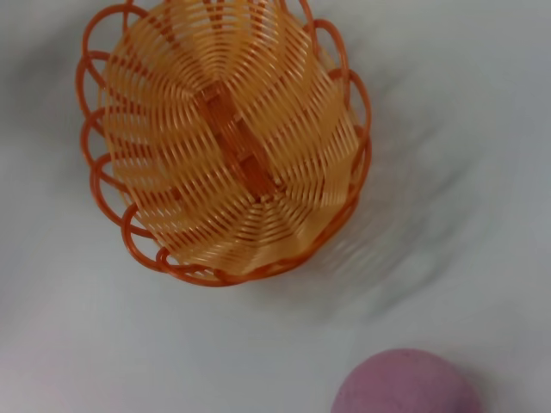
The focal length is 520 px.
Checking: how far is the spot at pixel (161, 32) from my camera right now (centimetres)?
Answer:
27.5 centimetres
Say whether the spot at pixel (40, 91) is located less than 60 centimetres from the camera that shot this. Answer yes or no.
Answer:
Yes
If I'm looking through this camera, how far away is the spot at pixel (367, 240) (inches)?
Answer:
9.1 inches
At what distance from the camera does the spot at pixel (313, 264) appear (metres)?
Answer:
0.236 metres
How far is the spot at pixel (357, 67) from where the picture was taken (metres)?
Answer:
0.264 metres
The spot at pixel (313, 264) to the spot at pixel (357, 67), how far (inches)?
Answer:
4.1 inches
